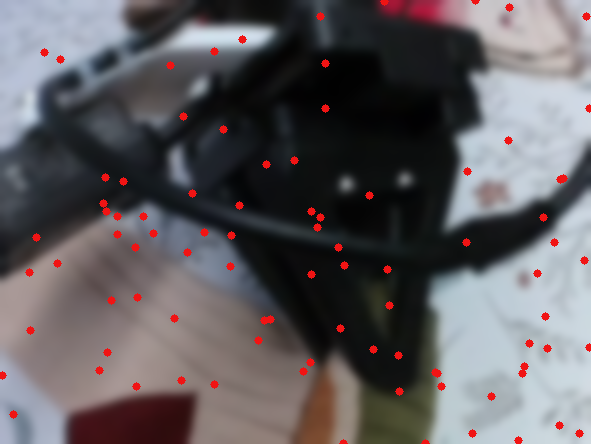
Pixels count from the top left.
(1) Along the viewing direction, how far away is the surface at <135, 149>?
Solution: 5.0 inches.
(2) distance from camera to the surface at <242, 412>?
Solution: 7.1 inches.
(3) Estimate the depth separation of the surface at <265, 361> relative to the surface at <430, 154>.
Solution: 1.3 inches.
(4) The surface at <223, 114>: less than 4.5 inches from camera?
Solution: No.
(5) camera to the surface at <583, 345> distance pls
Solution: 7.0 inches.
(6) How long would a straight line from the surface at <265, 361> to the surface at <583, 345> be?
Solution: 4.7 inches.
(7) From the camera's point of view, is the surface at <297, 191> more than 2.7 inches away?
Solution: Yes.
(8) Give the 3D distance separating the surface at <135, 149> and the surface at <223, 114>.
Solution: 1.7 inches.
